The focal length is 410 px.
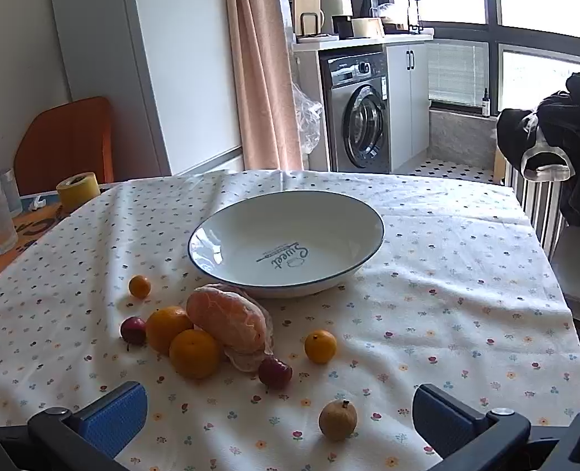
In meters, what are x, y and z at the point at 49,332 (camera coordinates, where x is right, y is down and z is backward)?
(-0.260, 0.098, -0.384)

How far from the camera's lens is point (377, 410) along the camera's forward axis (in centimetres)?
27.0

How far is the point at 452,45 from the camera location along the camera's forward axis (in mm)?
2546

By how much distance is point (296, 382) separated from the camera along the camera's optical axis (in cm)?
30.2

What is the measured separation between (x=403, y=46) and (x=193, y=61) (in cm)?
157.7

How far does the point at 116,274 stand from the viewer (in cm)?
45.4

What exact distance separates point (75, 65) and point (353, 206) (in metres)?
1.320

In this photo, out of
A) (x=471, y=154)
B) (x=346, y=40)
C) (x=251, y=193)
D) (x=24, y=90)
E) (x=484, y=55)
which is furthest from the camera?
(x=471, y=154)

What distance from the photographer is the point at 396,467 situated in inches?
8.85

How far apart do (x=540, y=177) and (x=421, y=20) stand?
2.013m

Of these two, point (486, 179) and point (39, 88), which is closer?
point (39, 88)

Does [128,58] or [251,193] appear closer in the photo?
[251,193]

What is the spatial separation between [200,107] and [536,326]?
119.7 cm

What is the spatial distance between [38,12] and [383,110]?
69.72 inches

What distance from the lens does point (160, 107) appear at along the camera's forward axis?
116.1 centimetres

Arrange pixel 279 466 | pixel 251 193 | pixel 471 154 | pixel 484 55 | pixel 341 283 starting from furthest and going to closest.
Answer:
pixel 471 154 → pixel 484 55 → pixel 251 193 → pixel 341 283 → pixel 279 466

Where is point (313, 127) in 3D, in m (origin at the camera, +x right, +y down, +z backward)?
(0.102, -0.457, -1.715)

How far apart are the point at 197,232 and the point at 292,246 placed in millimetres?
109

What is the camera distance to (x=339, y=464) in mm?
233

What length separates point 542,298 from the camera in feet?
1.142

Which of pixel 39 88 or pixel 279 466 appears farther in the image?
pixel 39 88

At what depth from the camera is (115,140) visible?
131.5 centimetres

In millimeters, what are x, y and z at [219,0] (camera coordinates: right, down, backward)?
(-227, -803, -1233)
